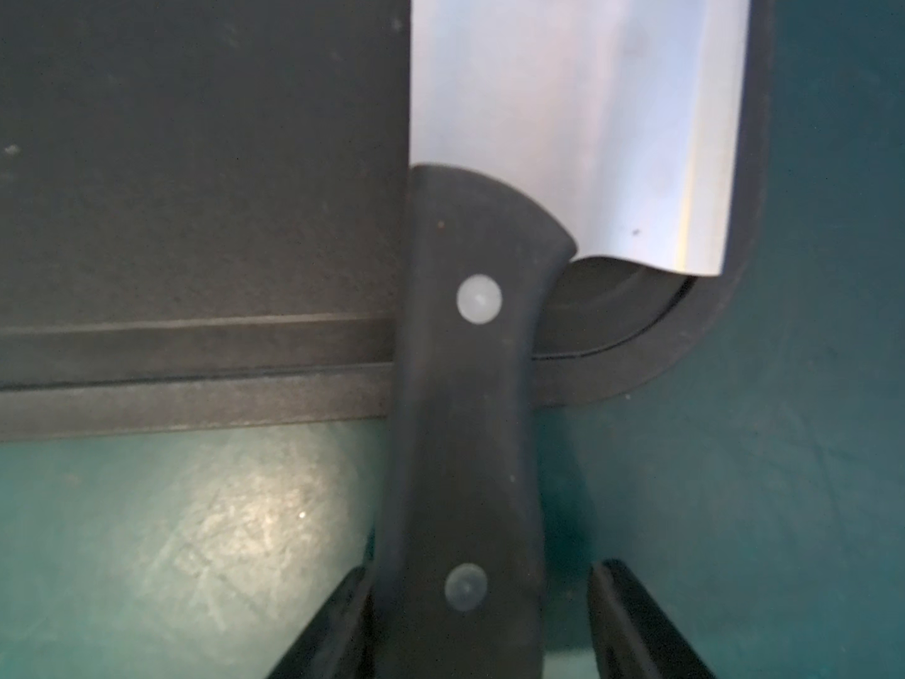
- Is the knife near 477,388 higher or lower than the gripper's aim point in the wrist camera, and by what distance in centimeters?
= up 5.3
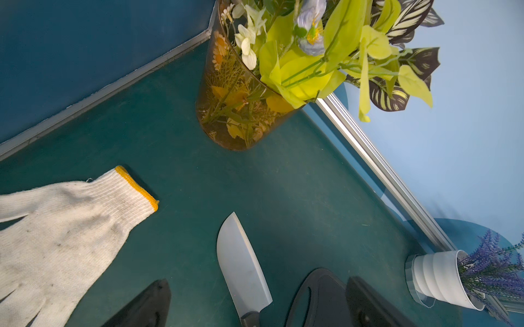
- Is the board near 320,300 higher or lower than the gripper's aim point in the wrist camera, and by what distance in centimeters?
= down 27.4
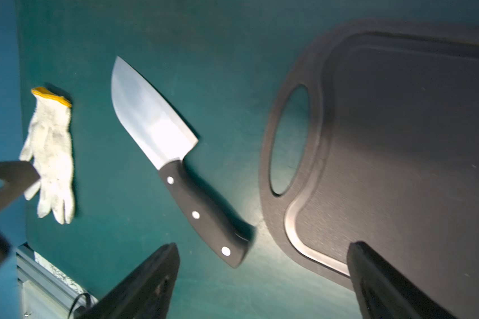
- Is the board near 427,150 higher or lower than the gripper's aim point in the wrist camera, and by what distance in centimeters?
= up 2.9
